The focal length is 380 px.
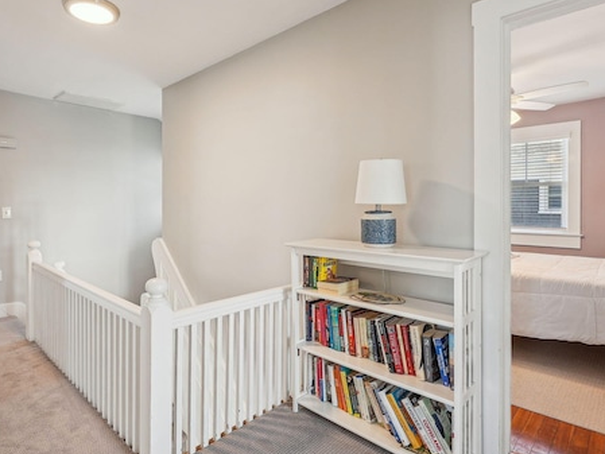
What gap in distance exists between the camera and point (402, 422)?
68.6 inches

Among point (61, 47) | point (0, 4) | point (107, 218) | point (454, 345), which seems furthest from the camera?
point (107, 218)

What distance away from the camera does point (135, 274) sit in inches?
184

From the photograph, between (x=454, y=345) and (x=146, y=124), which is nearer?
(x=454, y=345)

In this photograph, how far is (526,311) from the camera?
2.98 m

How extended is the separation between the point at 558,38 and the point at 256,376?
9.93 feet

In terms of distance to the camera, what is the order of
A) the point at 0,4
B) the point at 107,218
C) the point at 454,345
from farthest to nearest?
the point at 107,218, the point at 0,4, the point at 454,345

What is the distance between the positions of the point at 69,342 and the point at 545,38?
3.80 metres

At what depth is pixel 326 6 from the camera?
217 cm

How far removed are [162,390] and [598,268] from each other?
348cm

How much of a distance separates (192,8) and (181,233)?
1.91m

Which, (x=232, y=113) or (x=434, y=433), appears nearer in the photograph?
(x=434, y=433)

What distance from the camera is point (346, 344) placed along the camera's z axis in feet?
6.37

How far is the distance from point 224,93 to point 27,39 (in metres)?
1.39

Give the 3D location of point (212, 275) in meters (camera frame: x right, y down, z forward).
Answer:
(-0.75, 0.39, 3.07)

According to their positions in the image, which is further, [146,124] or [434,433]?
[146,124]

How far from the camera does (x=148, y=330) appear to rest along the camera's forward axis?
1.48m

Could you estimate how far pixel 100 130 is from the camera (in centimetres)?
424

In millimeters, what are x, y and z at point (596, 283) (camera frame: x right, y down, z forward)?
(1977, 377, 2817)

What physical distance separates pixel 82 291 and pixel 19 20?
171 centimetres

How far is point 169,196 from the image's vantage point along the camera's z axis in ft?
11.5

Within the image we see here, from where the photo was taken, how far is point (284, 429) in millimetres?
1934

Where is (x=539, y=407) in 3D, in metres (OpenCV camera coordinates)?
(1.30, 1.00, 2.31)
